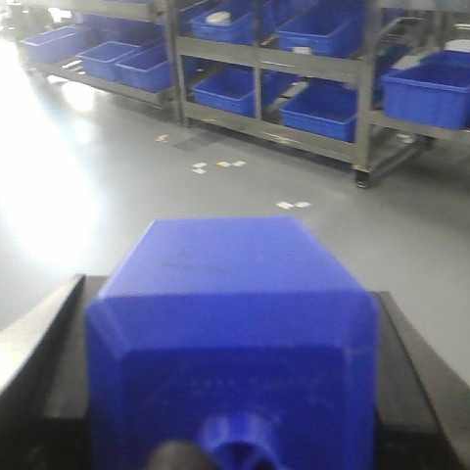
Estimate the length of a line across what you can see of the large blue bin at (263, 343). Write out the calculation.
Physical size ≈ 4.5 cm
Edge pixels: (87, 343), (376, 343)
Size in pixels = 376 − 87 = 289 px
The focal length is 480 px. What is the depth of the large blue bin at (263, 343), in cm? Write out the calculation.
Depth = focal length × physical size / size in pixels = 480 × 4.5 / 289 = 7.5 cm
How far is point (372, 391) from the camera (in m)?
0.075
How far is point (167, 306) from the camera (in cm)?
7.8
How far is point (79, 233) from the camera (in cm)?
209.6
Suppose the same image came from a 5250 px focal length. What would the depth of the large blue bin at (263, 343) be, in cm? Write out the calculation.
Depth = focal length × physical size / size in pixels = 5250 × 4.5 / 289 = 81.7 cm
